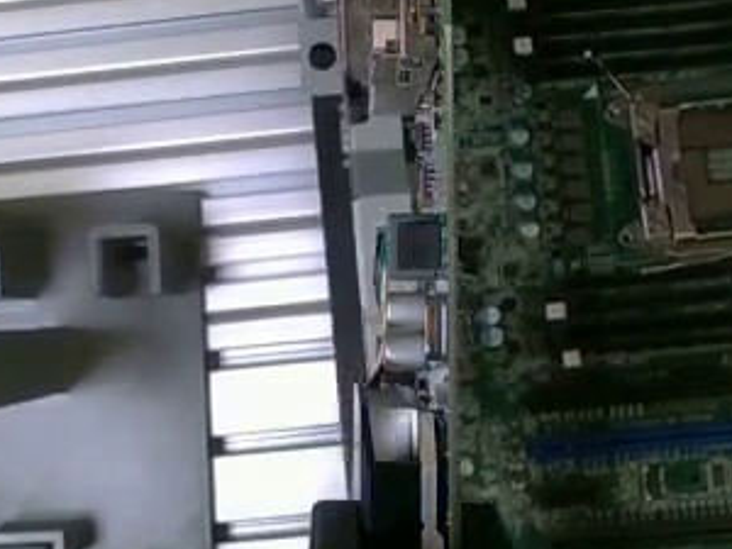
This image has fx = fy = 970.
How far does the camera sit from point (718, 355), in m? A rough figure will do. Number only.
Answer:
0.42
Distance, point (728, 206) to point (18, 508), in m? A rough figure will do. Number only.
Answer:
0.34
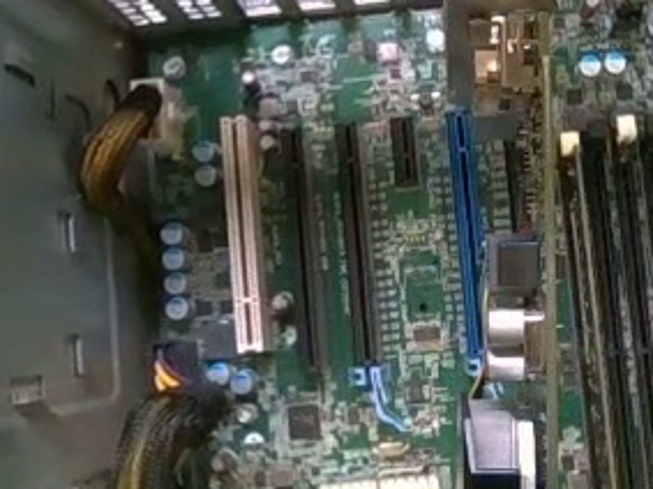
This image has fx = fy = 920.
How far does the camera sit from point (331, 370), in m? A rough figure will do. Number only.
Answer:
0.34
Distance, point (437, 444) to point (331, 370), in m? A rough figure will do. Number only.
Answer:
0.05
